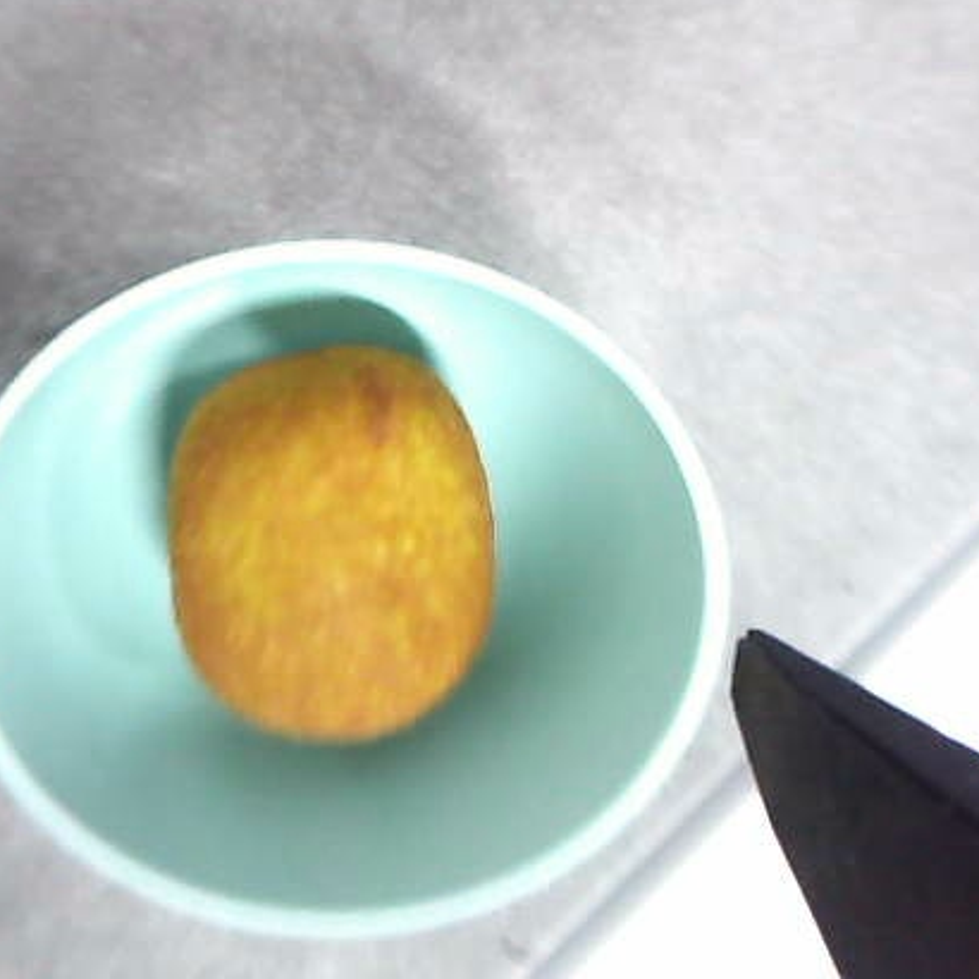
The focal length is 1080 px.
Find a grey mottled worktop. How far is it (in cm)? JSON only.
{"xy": [631, 120], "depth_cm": 19.8}
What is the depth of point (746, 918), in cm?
26.4
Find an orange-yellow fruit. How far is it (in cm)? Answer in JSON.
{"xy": [333, 540], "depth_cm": 17.6}
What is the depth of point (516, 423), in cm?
20.4
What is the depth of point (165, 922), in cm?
26.1
